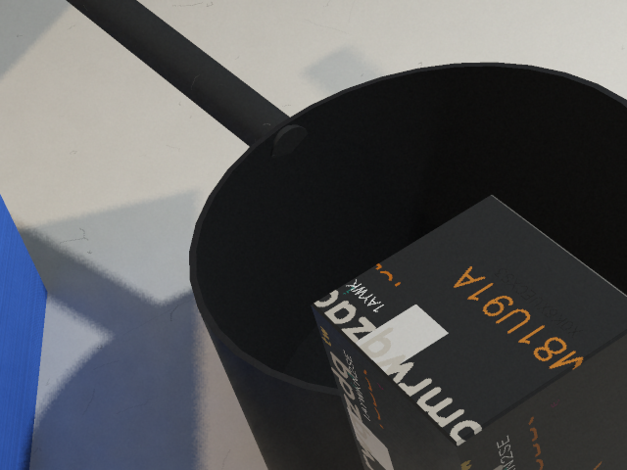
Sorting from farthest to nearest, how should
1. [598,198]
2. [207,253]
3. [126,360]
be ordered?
[126,360], [598,198], [207,253]

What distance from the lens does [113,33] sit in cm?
74.0

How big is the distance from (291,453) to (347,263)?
0.156 meters

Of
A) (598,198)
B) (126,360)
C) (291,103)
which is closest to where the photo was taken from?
(598,198)

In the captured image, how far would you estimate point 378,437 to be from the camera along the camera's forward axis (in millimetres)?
446

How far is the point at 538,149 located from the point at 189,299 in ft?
0.659

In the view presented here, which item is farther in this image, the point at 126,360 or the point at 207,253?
the point at 126,360

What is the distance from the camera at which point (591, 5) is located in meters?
0.886

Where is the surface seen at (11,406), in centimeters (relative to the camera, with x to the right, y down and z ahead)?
(-14.2, 8.1, 70.4)

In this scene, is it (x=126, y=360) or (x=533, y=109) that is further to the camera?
(x=126, y=360)

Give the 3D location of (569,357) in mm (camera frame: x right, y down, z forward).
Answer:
(67, 32, 396)

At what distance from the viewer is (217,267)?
64.5cm

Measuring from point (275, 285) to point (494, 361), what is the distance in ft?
0.999

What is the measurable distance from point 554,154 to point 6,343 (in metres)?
0.273

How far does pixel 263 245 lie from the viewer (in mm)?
684

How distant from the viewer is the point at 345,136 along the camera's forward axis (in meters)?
0.691

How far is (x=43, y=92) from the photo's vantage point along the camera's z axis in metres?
0.953

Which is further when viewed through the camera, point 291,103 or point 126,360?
point 291,103

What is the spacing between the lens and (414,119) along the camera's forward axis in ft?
2.276

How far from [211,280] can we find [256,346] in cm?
6.1

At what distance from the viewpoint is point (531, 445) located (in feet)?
1.313

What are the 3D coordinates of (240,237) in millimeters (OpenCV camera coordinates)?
(-32, 1, 666)

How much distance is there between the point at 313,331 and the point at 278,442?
0.138m
